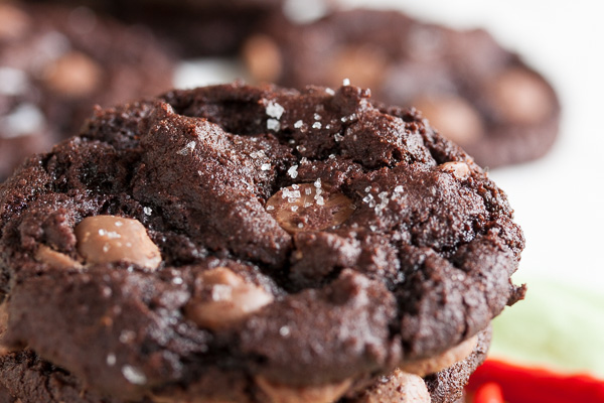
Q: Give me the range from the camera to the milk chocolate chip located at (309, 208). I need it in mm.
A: 147 millimeters or so.
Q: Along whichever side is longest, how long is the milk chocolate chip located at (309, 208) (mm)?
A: I make the milk chocolate chip located at (309, 208) about 11 millimeters.
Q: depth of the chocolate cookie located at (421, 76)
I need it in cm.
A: I'd say 25.9 centimeters.
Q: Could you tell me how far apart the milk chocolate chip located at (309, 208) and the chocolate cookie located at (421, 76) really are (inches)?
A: Estimated: 4.7 inches.
